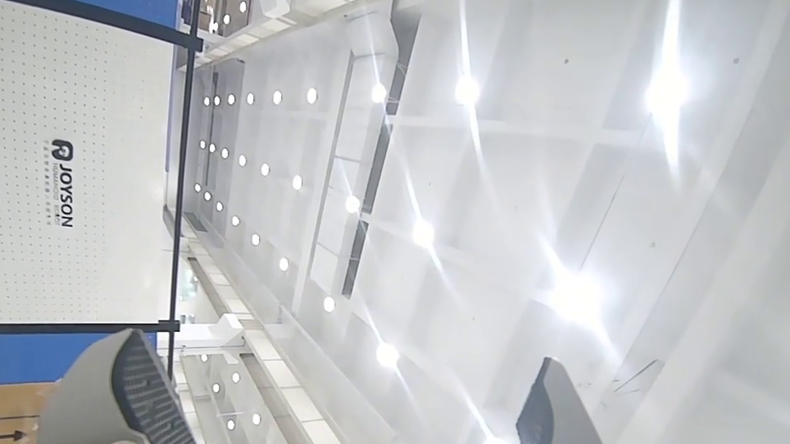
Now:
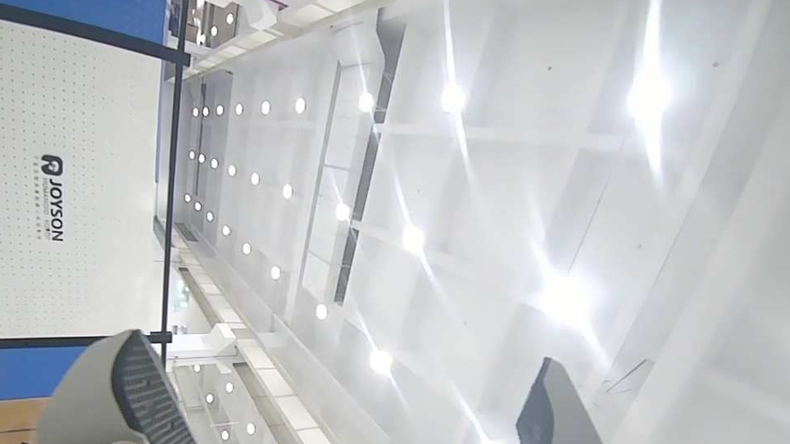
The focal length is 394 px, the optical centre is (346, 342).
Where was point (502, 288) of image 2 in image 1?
[513, 284]
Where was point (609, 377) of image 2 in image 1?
[618, 376]
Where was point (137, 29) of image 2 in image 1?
[149, 13]
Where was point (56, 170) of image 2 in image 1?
[67, 155]
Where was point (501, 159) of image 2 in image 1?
[515, 152]
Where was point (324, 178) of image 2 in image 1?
[335, 170]
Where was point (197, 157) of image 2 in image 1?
[208, 147]
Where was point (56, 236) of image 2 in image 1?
[66, 222]
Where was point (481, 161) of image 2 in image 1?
[495, 155]
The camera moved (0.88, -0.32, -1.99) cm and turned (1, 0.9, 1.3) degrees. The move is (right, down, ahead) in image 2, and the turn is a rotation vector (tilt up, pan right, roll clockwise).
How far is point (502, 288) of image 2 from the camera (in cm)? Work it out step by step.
Match in image 1: (513, 284)
Lens distortion: small
With the camera's turn undone = (513, 284) rotated by (-1, -0.9, -1.3) degrees = (504, 288)
Parallax in x = 504 − 502 = 2 px, too small to triangulate
Depth ≈ 421.0 cm
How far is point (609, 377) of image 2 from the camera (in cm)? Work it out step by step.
Match in image 1: (618, 376)
Lens distortion: small
With the camera's turn undone = (618, 376) rotated by (-1, -0.9, -1.3) degrees = (610, 376)
Parallax in x = 610 − 609 = 1 px, too small to triangulate
Depth ≈ 348.4 cm
